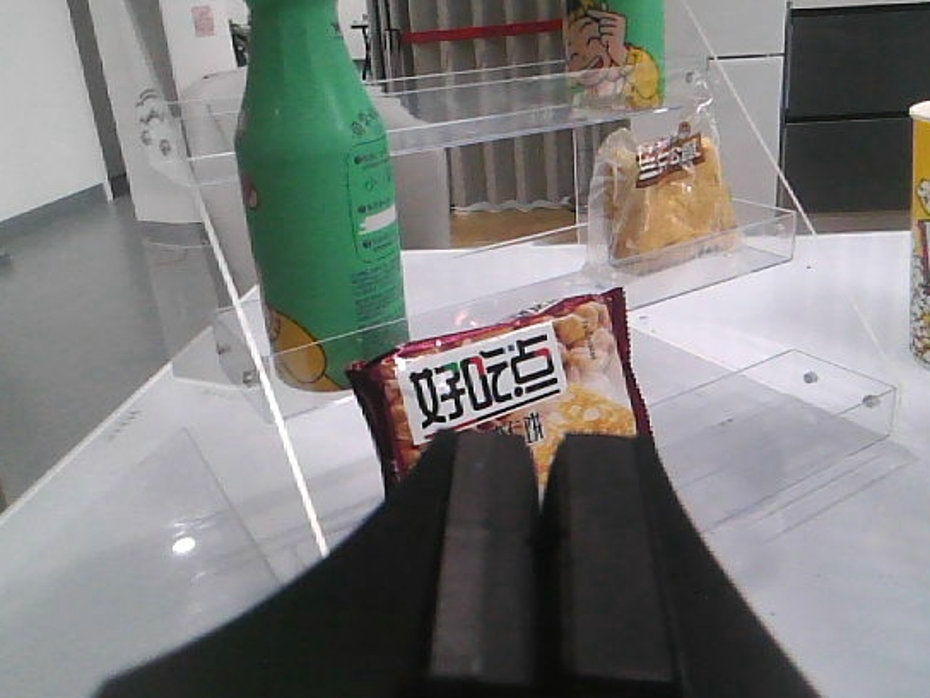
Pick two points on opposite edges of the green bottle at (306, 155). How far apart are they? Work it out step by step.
Physical size ≈ 6.4 cm
Opposite edges: (238, 168), (388, 141)
Size in pixels = sqrt((388 - 238)^2 + (168 - 141)^2) = 152 px
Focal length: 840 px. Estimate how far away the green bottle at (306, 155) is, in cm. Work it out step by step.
Depth = focal length * physical size / size in pixels = 840 * 6.4 / 152 = 35.4 cm
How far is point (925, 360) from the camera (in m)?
0.605
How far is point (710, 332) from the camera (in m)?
0.689
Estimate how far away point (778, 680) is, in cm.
7.2
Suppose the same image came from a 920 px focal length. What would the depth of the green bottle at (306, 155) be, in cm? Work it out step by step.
Depth = focal length * physical size / size in pixels = 920 * 6.4 / 152 = 38.7 cm
